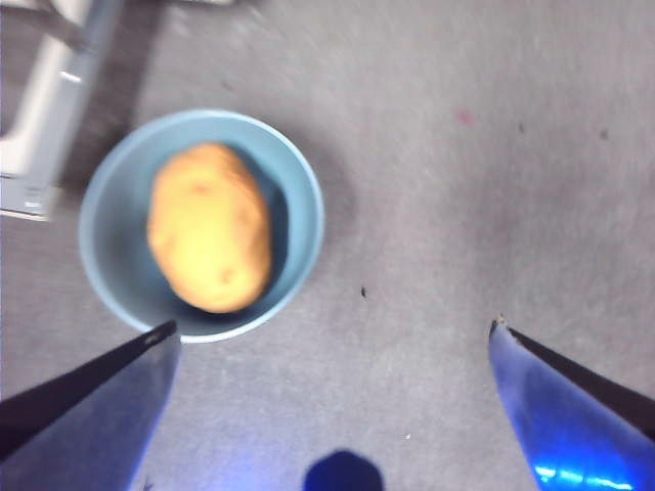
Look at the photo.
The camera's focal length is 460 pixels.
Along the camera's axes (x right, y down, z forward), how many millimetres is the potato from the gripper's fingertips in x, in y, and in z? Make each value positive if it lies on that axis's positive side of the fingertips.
(-65, -40, 103)
